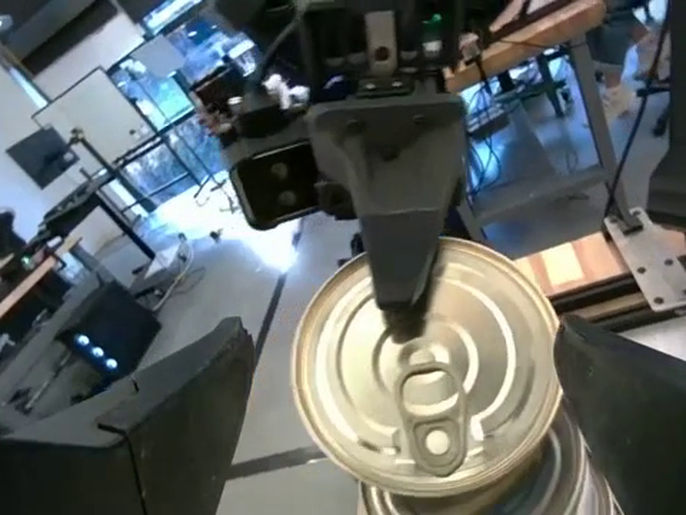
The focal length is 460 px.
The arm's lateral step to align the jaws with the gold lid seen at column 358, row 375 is 1cm left.
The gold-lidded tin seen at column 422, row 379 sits 3cm from the gripper's fingertips.
